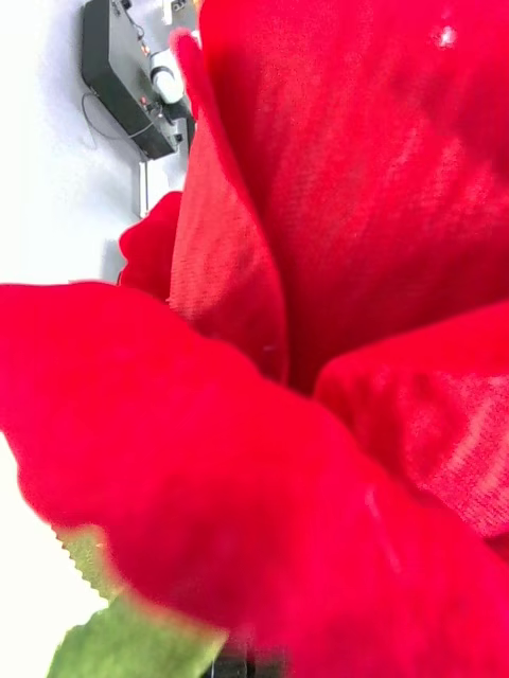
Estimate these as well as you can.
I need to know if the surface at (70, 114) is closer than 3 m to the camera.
Yes.
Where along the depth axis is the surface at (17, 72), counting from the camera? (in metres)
1.73 m.
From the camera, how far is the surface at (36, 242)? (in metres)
1.67 m.
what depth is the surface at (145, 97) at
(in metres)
2.43 m.
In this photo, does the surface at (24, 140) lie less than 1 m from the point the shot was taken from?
No.
